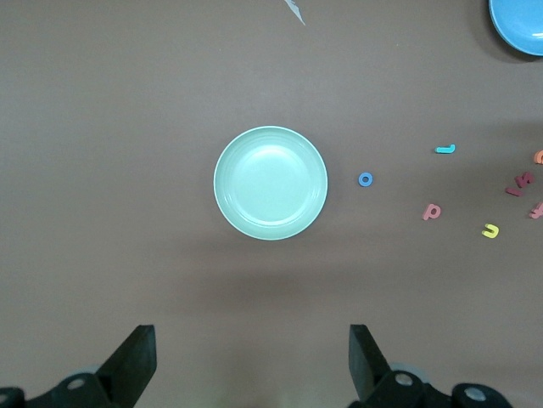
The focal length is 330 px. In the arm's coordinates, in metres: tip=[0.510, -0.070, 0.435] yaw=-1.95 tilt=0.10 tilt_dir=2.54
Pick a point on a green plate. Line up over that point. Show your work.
Green plate: pixel (270, 182)
Where the gripper would land: (273, 198)
Offset right in the image ≈ -0.005 m
Offset up in the image ≈ 0.028 m
Image right, in the arm's axes = (cos(yaw), sin(yaw)) = (cos(-1.95), sin(-1.95)) = (-0.370, -0.929)
Image up, in the arm's axes = (-sin(yaw), cos(yaw)) = (0.929, -0.370)
Move = offset right · image right + offset up · image up = -0.005 · (-0.370, -0.929) + 0.028 · (0.929, -0.370) = (0.028, -0.006) m
New position = tip + move = (0.510, -0.070) + (0.028, -0.006) = (0.538, -0.076) m
Distance to move = √(0.028² + (-0.006)²) = 0.029 m
Already lined up (within 0.02 m)? 0.029 ≥ 0.02, so no
